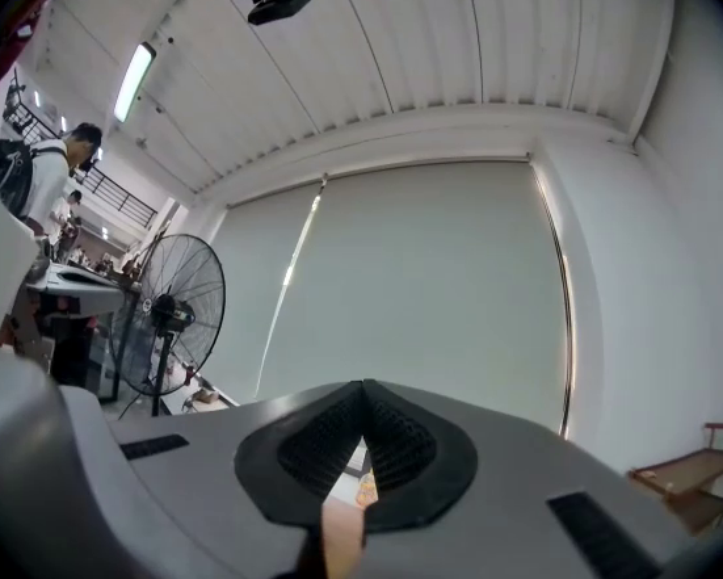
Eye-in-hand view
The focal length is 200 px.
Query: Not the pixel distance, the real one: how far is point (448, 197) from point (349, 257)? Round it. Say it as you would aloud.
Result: Three feet
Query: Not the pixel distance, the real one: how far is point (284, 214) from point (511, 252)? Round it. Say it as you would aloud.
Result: Six feet
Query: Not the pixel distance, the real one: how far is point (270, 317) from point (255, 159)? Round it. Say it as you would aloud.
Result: Seven feet
